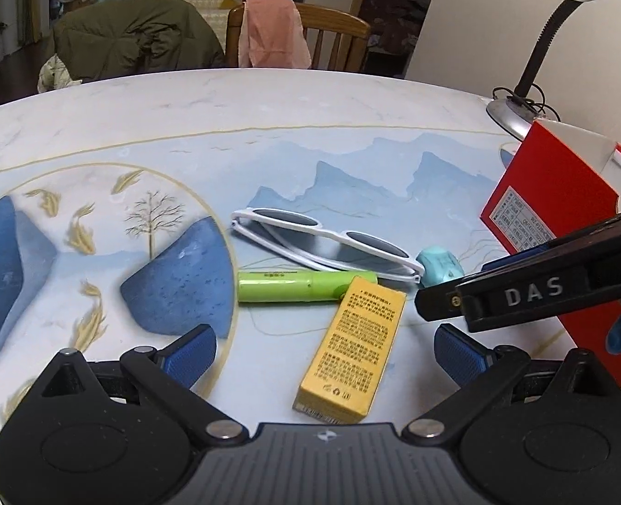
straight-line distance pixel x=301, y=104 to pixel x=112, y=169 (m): 0.226
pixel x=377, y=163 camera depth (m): 0.320
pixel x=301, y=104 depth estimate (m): 0.378
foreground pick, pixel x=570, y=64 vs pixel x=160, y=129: pixel x=160, y=129
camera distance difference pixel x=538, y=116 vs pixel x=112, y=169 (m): 0.275
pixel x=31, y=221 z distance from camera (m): 0.196
